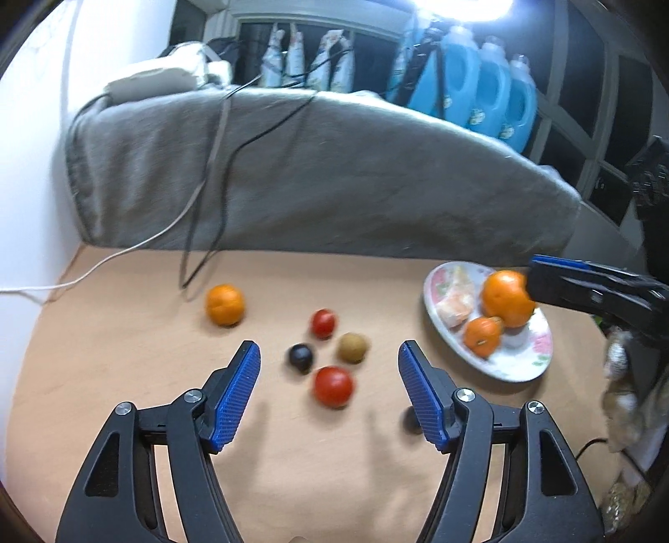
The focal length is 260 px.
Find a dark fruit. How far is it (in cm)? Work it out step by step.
Pixel: (300, 356)
Edges: (287, 350), (313, 363)
Size in pixels = √((313 - 287)² + (363 - 350)²) = 29 px
Physical size ≈ 2.3 cm
Distance = focal length × physical size / size in pixels = 260 × 2.3 / 29 = 20.6 cm
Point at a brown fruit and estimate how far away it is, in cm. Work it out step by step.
Pixel: (353, 347)
Edges: (348, 364), (356, 333)
Size in pixels = √((356 - 348)² + (364 - 333)²) = 32 px
Physical size ≈ 2.7 cm
Distance = focal length × physical size / size in pixels = 260 × 2.7 / 32 = 21.9 cm
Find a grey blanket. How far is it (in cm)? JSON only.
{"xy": [334, 176], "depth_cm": 25.5}
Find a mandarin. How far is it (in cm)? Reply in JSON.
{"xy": [224, 303], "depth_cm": 20.7}
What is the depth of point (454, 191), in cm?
27.9
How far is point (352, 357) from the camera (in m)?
0.203
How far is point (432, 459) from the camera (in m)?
0.148
